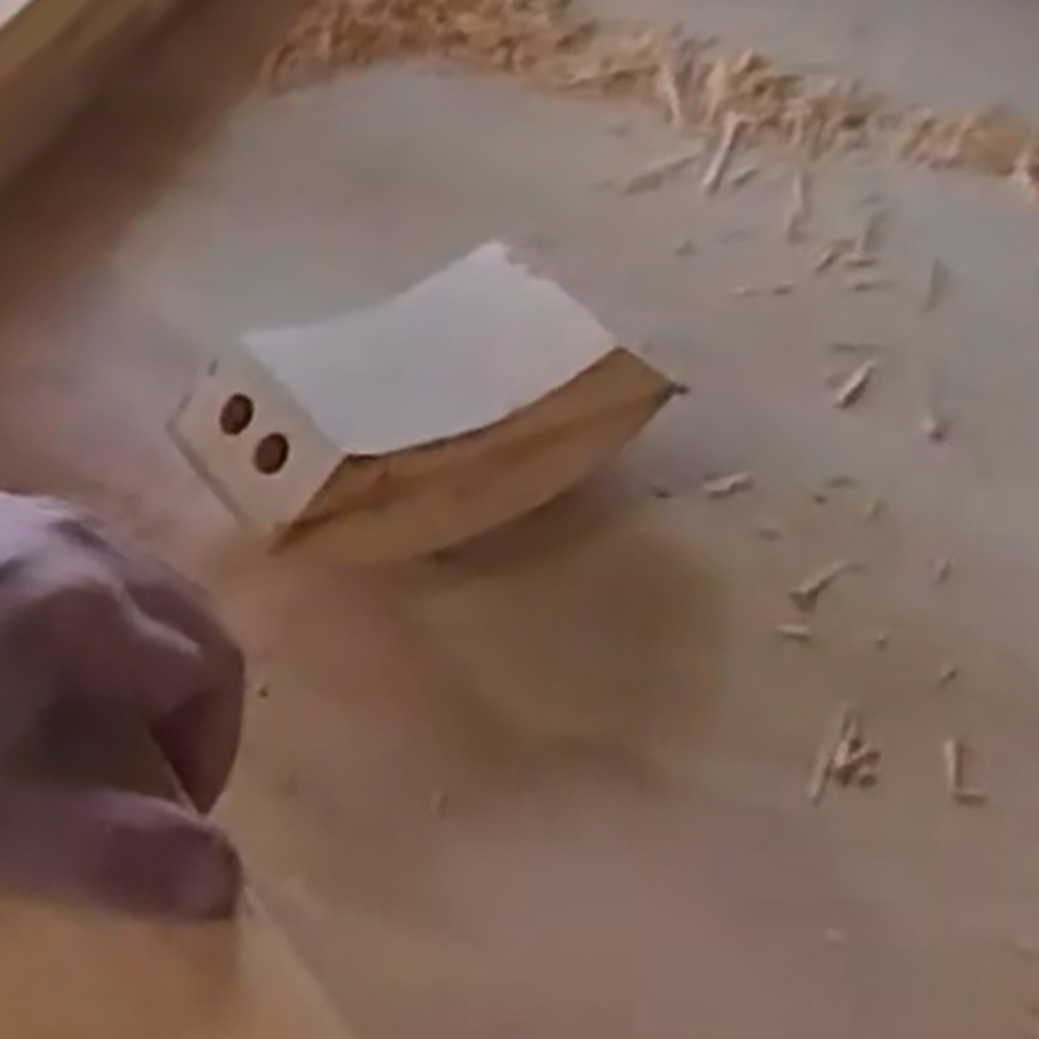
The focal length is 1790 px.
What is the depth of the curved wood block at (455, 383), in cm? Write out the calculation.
Opposite edges: (212, 492), (616, 341)
True size ~ 15.3 cm
Size in the image = sqrt((616 - 212)**2 + (492 - 341)**2) = 431 px
Distance from the camera = focal length * true size / size in the image = 1790 * 15.3 / 431 = 63.5 cm
